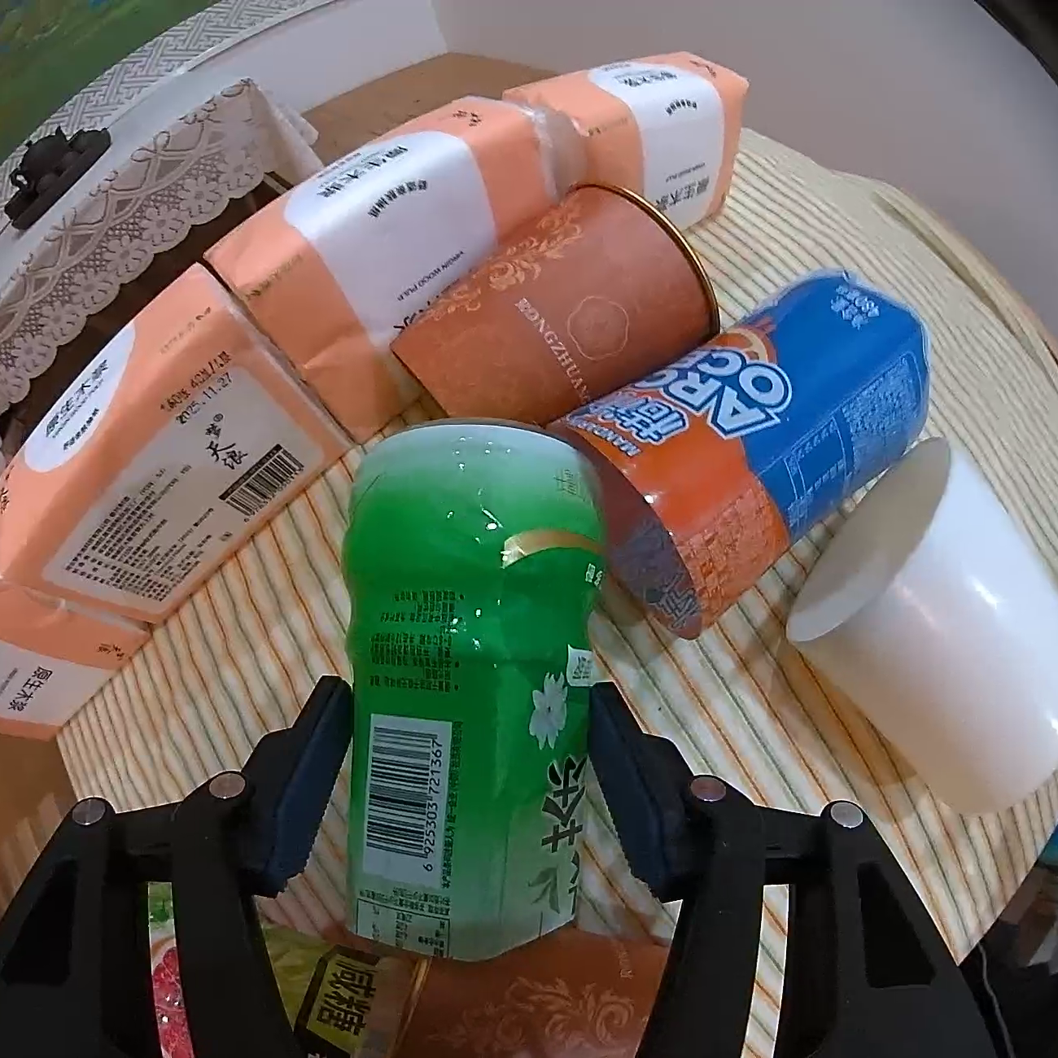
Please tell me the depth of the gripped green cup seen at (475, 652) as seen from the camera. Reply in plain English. The gripped green cup seen at (475, 652) appears at a camera distance of 9.1cm.
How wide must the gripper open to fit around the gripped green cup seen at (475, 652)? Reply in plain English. The gripped green cup seen at (475, 652) has a width of 5.0cm.
